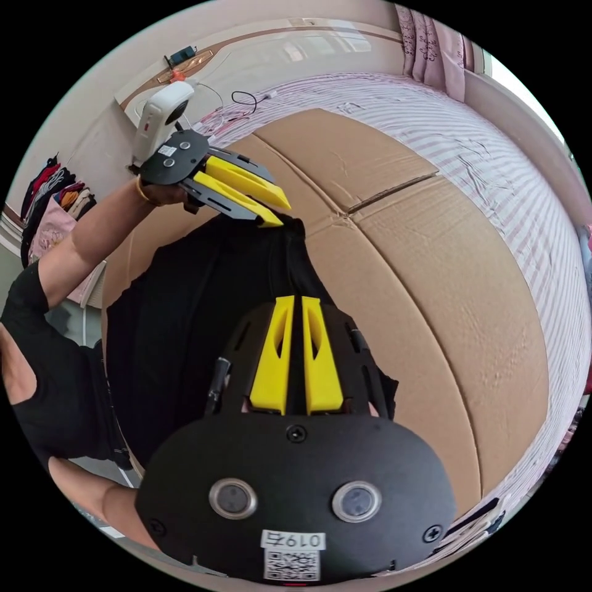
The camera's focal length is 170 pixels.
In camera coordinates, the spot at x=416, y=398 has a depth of 20.5 cm.
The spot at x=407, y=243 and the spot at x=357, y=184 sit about 17.2 cm from each other.
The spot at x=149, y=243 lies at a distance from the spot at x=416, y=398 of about 80.0 cm.
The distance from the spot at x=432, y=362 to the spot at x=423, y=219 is 26.8 cm.
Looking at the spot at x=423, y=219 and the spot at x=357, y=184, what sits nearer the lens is the spot at x=423, y=219.
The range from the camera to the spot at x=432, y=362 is 21.3 cm.
